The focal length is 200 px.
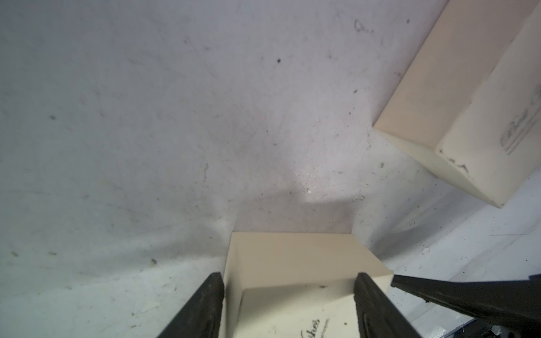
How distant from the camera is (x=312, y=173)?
10.4 centimetres

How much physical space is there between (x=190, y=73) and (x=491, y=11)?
113 mm

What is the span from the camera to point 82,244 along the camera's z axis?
8.6 cm

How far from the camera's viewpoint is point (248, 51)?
74 millimetres

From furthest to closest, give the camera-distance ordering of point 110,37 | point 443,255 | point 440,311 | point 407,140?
point 440,311, point 443,255, point 407,140, point 110,37

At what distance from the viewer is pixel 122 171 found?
79 millimetres

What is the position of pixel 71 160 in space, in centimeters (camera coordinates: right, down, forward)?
(-6.8, -0.3, 7.3)

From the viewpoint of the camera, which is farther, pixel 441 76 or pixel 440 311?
pixel 440 311

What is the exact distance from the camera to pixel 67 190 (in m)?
0.076

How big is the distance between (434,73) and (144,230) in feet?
0.461

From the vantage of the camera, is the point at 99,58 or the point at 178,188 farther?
the point at 178,188

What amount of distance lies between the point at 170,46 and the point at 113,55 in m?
0.017

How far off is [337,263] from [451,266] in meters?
0.185

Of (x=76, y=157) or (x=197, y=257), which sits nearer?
(x=76, y=157)

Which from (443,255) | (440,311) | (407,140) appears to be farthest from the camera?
(440,311)

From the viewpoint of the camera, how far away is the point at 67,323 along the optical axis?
0.321 ft

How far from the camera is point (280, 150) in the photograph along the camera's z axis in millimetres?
93

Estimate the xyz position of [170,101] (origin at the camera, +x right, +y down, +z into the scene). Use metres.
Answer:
(-0.036, -0.023, 0.074)

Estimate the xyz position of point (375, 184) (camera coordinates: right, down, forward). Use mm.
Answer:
(64, 9, 120)

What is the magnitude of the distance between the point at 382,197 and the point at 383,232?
3.0cm

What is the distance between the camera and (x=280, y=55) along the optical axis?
0.077 metres

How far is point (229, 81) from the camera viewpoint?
7.6 cm
